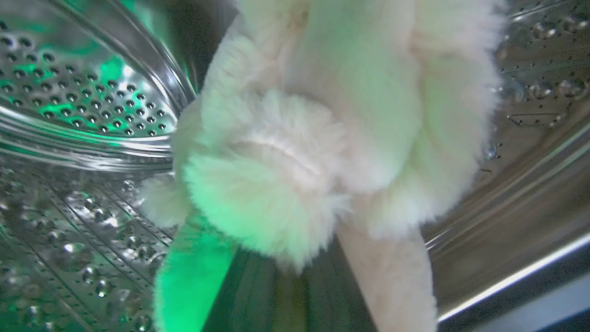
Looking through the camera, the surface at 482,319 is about 341 mm away.
